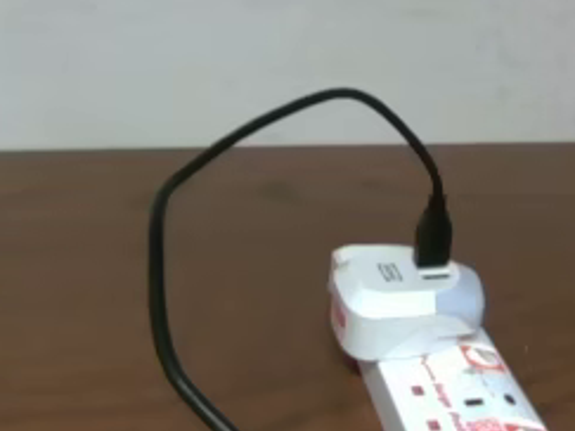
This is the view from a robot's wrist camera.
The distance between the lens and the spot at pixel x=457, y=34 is 24.5 inches.
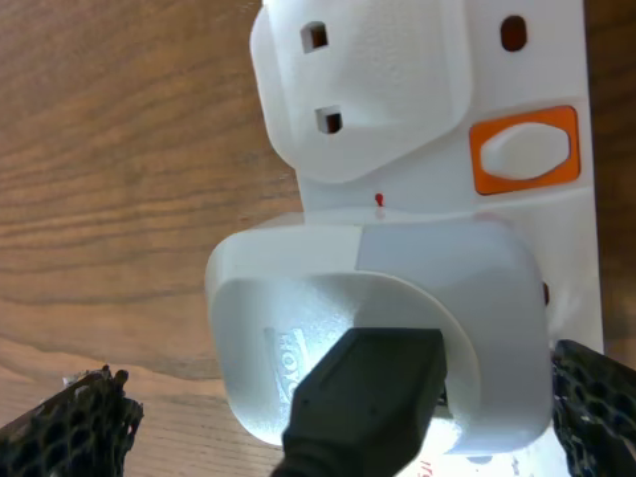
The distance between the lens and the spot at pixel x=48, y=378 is 8.9 inches.
